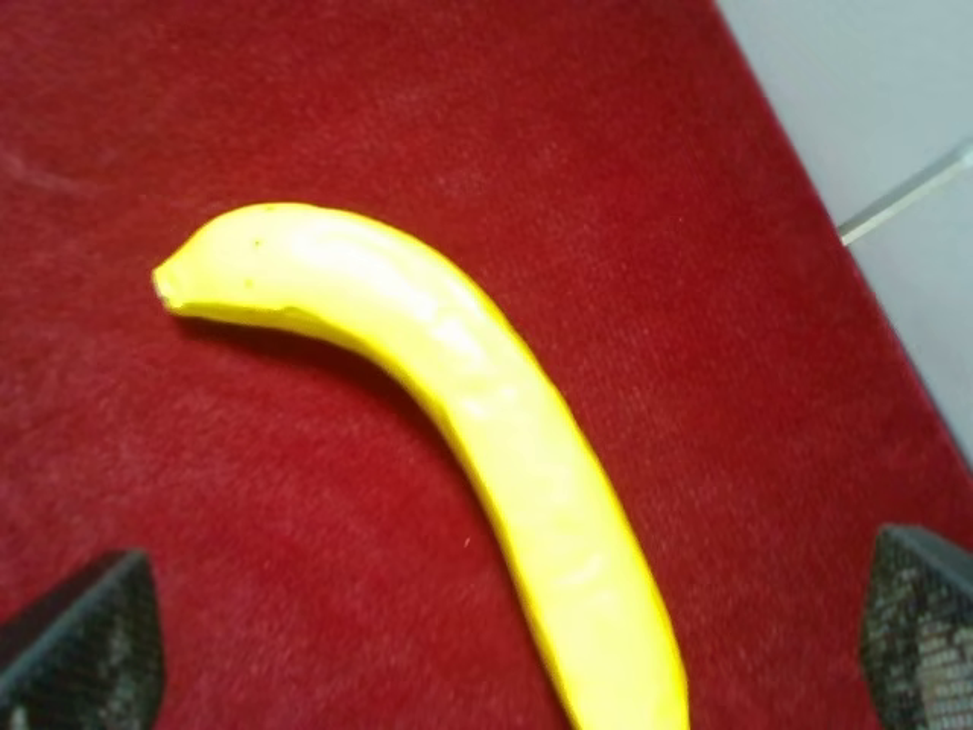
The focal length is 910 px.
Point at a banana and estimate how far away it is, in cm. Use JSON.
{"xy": [339, 277], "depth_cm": 22.7}
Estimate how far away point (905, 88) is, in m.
0.244
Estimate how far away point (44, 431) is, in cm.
24.5
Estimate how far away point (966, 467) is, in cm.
27.7
